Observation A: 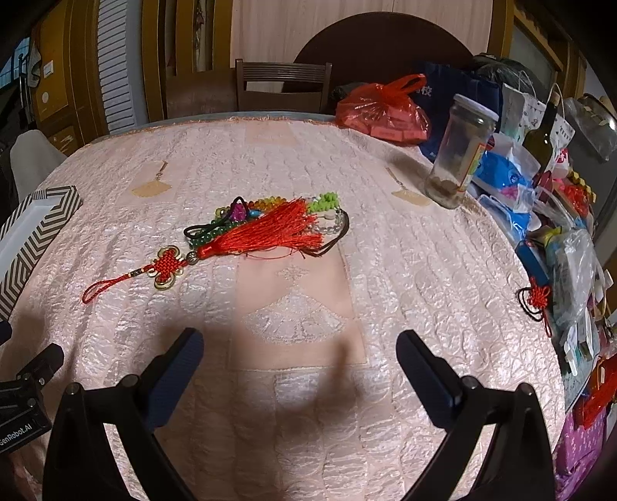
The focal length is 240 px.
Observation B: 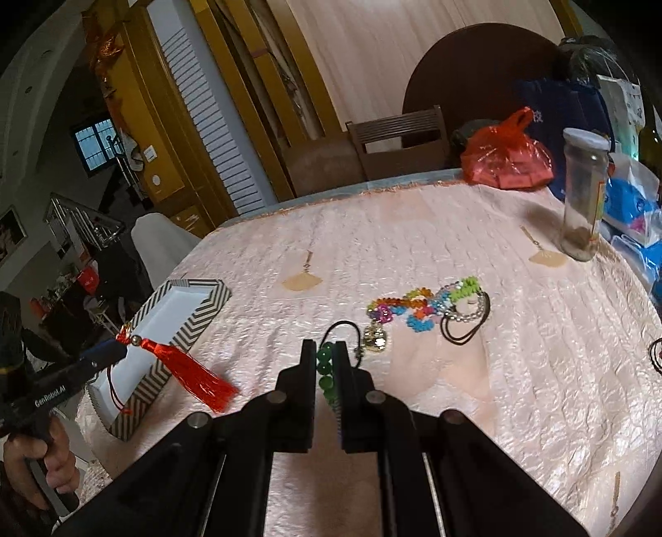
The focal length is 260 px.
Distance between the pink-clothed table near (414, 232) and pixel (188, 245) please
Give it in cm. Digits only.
102.8
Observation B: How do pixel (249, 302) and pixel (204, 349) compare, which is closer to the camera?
pixel (204, 349)
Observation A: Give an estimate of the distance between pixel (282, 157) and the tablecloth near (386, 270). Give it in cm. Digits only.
25.1
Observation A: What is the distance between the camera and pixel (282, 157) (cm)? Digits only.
35.3
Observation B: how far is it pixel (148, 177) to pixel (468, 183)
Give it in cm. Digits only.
157.5
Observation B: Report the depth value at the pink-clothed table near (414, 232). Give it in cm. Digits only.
40.0
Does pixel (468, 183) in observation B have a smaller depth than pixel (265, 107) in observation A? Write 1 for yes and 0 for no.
1
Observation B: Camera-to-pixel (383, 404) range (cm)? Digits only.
6.8
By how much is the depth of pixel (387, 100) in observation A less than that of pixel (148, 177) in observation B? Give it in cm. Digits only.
76.0
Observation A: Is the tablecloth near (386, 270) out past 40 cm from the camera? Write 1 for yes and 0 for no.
0
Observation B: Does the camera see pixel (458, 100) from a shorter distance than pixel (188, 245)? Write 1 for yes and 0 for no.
1
